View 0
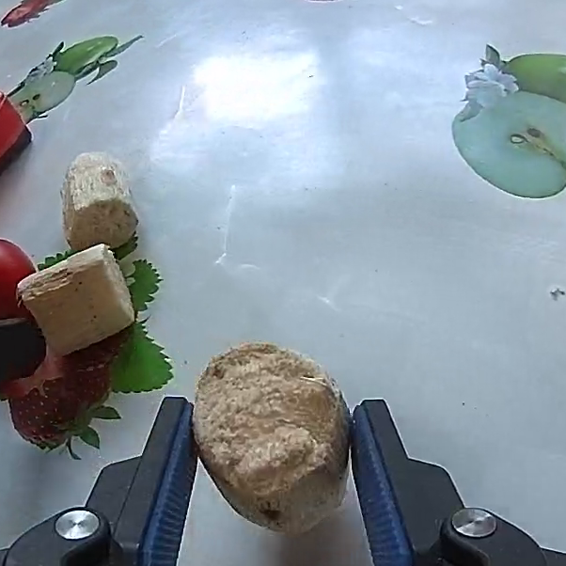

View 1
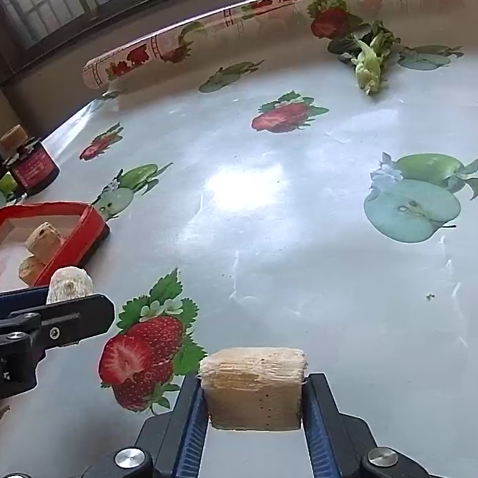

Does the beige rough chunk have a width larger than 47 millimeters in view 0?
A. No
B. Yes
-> A.
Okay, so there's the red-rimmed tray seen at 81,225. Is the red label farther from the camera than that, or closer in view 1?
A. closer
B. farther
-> B.
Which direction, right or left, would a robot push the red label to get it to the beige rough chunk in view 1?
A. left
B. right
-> B.
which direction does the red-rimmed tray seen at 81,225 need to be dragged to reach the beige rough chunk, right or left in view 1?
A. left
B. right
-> B.
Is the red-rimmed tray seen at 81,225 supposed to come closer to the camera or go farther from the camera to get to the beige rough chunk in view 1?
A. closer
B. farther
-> A.
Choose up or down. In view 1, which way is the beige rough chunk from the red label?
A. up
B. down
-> B.
